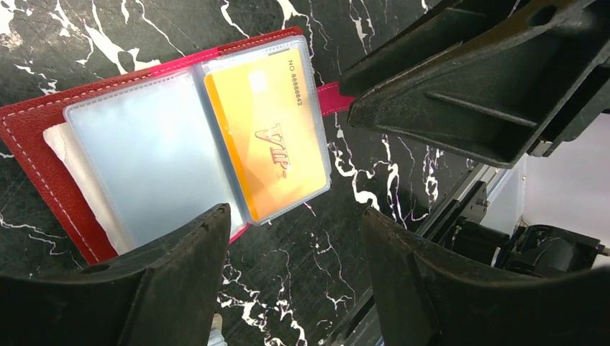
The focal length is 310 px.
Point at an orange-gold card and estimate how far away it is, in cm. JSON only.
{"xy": [257, 90], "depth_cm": 16.0}
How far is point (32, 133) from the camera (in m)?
0.12
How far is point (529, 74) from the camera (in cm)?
13.1
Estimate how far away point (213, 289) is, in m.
0.12
